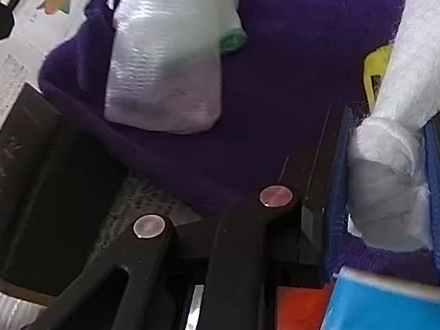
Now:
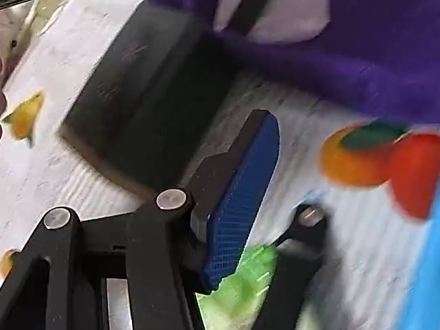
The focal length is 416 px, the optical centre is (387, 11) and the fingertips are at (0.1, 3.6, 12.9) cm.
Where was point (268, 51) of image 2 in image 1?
[150, 150]
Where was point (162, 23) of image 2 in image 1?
[34, 118]
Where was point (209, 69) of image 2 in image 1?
[98, 163]
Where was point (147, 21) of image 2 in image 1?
[23, 112]
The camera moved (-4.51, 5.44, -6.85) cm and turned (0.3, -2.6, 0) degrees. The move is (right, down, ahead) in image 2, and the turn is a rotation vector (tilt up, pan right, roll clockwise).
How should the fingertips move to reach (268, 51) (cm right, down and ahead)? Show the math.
In image 1: (150, 150)
Lens distortion: too large to triangulate
Depth by eye ≈ 24.9 cm
Right of the camera ≈ -7.4 cm
Down from the camera ≈ 2.5 cm
From the fingertips = (right, down, depth) - fingertips = (-7.4, 2.5, 24.9) - (0.1, 3.6, 12.9) = (-7.5, -1.1, 12.0) cm
Between the fingers? no
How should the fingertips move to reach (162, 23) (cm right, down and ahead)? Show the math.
In image 1: (34, 118)
Lens distortion: too large to triangulate
Depth by eye ≈ 24.7 cm
Right of the camera ≈ -15.0 cm
Down from the camera ≈ 0.8 cm
From the fingertips = (right, down, depth) - fingertips = (-15.0, 0.8, 24.7) - (0.1, 3.6, 12.9) = (-15.1, -2.8, 11.8) cm
Between the fingers? no
